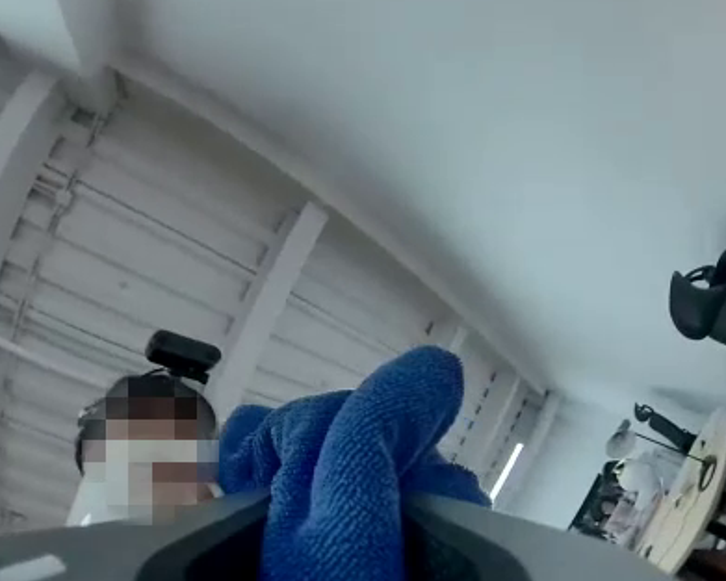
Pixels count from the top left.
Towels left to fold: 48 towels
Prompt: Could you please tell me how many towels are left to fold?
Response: 48 towels

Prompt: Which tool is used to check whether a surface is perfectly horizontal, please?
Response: A spirit level

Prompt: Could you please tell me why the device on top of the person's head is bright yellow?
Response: It's actually black, not yellow.

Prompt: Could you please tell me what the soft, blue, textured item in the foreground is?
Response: It is a piece of cloth that looks like a towel.

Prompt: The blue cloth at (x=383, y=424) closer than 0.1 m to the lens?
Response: yep

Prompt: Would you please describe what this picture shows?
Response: A tilted view from a gripper shows a bunched blue cloth held up close, with a person wearing a head-mounted device behind it and a cluttered table to the right in a white-walled room.

